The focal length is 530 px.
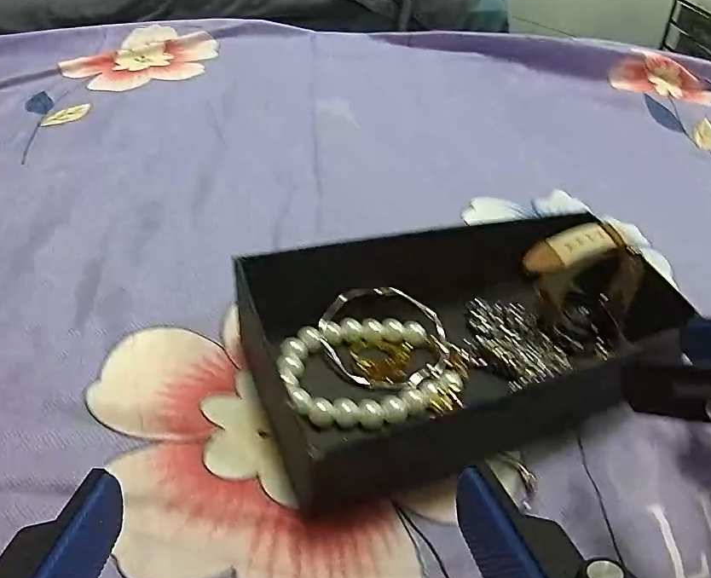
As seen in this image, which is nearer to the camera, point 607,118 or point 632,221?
point 632,221

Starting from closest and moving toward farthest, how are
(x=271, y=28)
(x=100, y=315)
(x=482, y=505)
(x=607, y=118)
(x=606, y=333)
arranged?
(x=482, y=505), (x=100, y=315), (x=606, y=333), (x=607, y=118), (x=271, y=28)

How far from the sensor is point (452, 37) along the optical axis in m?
0.549

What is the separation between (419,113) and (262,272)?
0.281 meters

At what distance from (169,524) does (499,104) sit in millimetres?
448

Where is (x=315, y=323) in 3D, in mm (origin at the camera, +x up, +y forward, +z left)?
(-15, 234, 18)

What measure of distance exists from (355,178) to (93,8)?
2.949 feet

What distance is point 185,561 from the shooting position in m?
0.146

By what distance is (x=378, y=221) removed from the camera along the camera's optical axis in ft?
1.026

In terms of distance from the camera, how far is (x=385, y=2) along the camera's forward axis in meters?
0.772

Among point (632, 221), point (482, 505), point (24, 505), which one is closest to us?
point (482, 505)

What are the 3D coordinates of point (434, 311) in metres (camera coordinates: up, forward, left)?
(-0.011, 0.253, -0.038)

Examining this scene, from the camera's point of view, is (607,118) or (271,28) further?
(271,28)

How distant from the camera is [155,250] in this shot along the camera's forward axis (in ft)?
0.866

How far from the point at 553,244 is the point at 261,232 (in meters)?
0.155

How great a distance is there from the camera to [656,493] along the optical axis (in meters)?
0.188

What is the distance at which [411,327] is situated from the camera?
0.234 metres

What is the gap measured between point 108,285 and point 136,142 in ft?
0.526

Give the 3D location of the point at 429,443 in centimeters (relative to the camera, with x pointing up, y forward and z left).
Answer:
(-4.9, 16.2, -2.4)

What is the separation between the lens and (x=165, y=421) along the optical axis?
184mm

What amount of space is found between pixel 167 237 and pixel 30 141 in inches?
7.41

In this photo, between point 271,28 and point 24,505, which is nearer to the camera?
point 24,505

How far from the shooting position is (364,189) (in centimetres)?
33.6
